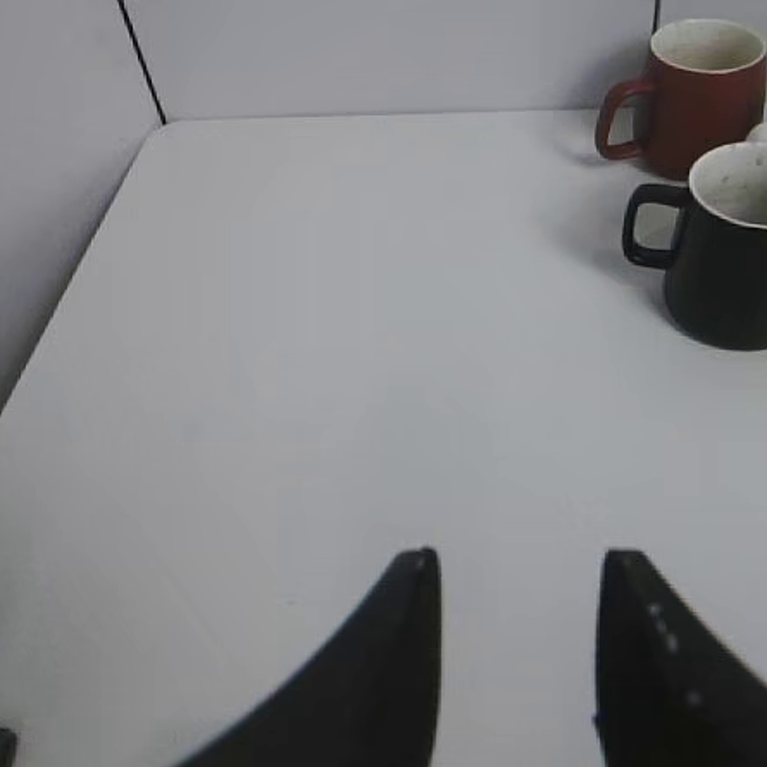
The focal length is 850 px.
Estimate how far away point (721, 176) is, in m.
0.50
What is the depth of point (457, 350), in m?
0.50
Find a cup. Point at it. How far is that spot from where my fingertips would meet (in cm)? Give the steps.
Where the fingertips would meet: pixel (517, 635), depth ≈ 12.0 cm
Cup: pixel (702, 81), depth ≈ 55.6 cm
Ahead = object depth − fingertip depth = 55.6 − 12.0 = 43.6 cm
Right of the fingertips ≈ 13.0 cm
Down from the fingertips ≈ -23.3 cm
Total distance = √(ahead² + right² + down²) = √(43.6² + 13.0² + (-23.3)²) = 51.1 cm
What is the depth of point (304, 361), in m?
0.50
